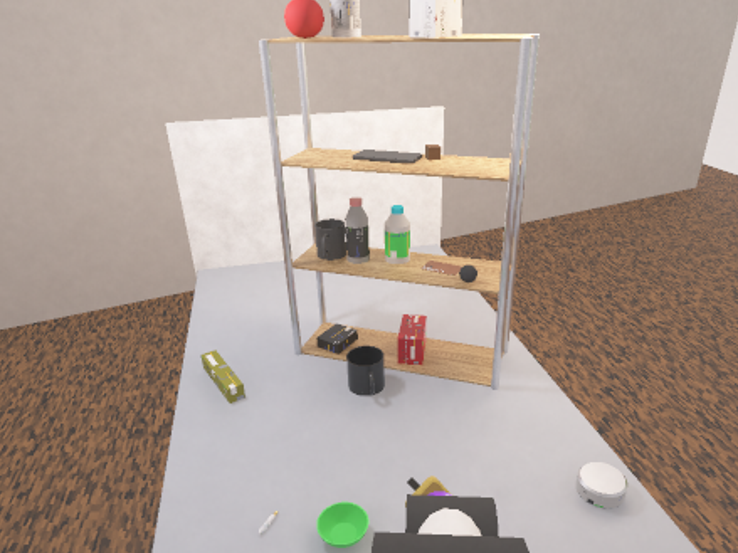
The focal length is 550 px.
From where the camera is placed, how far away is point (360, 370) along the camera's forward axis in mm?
1232

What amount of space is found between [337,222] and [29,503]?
62.26 inches

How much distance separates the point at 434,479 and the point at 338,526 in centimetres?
29.2

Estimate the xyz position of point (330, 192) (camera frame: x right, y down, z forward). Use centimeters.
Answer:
(-13.2, -28.8, 191.7)

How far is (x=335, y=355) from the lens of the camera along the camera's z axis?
4.624ft

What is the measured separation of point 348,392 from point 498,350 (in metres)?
0.356

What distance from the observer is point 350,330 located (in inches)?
57.54

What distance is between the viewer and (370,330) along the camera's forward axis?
1.517m

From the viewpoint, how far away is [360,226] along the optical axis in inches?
50.65

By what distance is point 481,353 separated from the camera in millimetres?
1392

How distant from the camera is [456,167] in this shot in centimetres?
115.4

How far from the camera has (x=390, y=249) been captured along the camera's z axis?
1.305m

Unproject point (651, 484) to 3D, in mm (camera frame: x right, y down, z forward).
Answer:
(1012, 746, 1919)

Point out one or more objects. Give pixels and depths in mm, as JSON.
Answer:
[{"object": "can", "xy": [600, 484], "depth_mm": 949}]
